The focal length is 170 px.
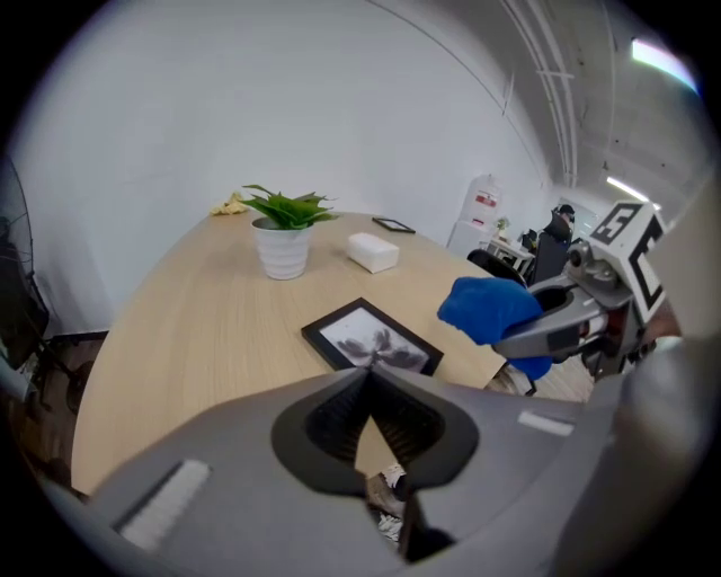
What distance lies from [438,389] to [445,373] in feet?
0.503

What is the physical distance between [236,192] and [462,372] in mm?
1063

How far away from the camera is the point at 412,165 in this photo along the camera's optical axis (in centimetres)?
96.1

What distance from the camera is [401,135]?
0.820m

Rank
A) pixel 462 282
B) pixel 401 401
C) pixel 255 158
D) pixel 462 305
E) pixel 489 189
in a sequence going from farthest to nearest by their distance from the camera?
pixel 489 189, pixel 255 158, pixel 462 282, pixel 462 305, pixel 401 401

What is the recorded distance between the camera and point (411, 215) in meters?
1.190

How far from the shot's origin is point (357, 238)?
1.290ft

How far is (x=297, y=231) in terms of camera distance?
0.247 meters

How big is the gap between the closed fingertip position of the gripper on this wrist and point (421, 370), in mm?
106

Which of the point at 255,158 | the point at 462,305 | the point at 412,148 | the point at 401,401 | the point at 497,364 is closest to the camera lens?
the point at 401,401

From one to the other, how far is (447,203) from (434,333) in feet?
4.658

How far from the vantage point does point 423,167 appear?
99.9 centimetres

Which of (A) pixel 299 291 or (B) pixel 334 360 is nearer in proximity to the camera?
(B) pixel 334 360

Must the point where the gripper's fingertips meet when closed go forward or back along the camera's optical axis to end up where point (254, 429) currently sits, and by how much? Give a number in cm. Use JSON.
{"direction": "back", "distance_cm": 7.0}

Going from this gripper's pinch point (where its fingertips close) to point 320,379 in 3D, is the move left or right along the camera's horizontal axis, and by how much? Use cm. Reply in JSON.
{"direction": "left", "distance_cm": 3.2}

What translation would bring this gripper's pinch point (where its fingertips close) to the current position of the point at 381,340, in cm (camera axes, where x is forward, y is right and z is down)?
(10.1, 1.6, 1.5)

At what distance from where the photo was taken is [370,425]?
5.33 inches

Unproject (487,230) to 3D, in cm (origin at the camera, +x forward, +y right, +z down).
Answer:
(128.7, 111.8, -51.9)

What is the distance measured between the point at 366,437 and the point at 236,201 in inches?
39.17

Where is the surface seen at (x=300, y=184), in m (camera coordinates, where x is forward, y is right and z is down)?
(0.780, -0.329, -0.545)

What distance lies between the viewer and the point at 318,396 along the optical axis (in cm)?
6.8

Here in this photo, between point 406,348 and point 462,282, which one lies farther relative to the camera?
point 406,348

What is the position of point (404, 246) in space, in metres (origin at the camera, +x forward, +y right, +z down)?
(0.602, 0.154, -0.153)

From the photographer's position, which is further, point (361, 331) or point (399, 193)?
point (399, 193)

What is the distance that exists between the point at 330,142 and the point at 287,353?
3.252 feet

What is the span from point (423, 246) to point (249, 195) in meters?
0.866

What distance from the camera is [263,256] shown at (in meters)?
0.264
